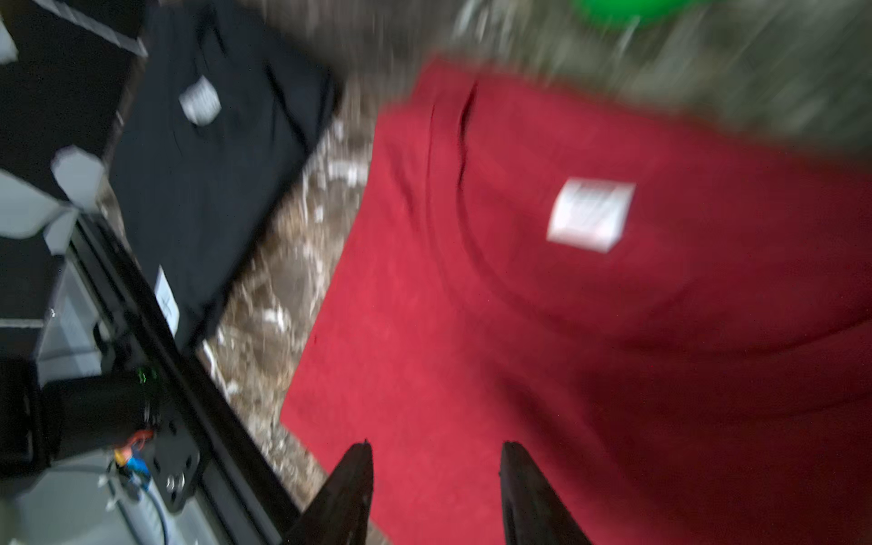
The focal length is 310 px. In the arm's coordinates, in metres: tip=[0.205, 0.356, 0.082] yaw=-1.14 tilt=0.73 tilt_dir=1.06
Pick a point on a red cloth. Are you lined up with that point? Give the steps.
Red cloth: pixel (667, 362)
Spot straight below the gripper: (490, 404)
Gap right in the image ~ 0.069 m
Gap up in the image ~ 0.024 m
Image right, in the arm's axes = (cos(yaw), sin(yaw)) = (cos(-1.14), sin(-1.14)) = (0.418, -0.909)
Image up, in the arm's axes = (-sin(yaw), cos(yaw)) = (0.909, 0.418)
Move = gap right * image right + gap up * image up = 0.069 * (0.418, -0.909) + 0.024 * (0.909, 0.418) = (0.051, -0.053) m
Target = tip + move = (0.205, 0.356) + (0.051, -0.053) = (0.256, 0.303) m
Distance to move = sqrt(0.051**2 + (-0.053)**2) = 0.074 m
Lined up (within 0.02 m)? 0.074 >= 0.02, so no
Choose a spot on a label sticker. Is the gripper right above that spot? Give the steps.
Label sticker: pixel (592, 205)
Spot straight below the gripper: (490, 404)
Gap right in the image ~ 0.046 m
Gap up in the image ~ 0.083 m
Image right, in the arm's axes = (cos(yaw), sin(yaw)) = (cos(-1.14), sin(-1.14)) = (0.418, -0.909)
Image up, in the arm's axes = (-sin(yaw), cos(yaw)) = (0.909, 0.418)
Move = gap right * image right + gap up * image up = 0.046 * (0.418, -0.909) + 0.083 * (0.909, 0.418) = (0.095, -0.007) m
Target = tip + move = (0.205, 0.356) + (0.095, -0.007) = (0.300, 0.349) m
Distance to move = sqrt(0.095**2 + (-0.007)**2) = 0.095 m
Lined up (within 0.02 m)? 0.095 >= 0.02, so no
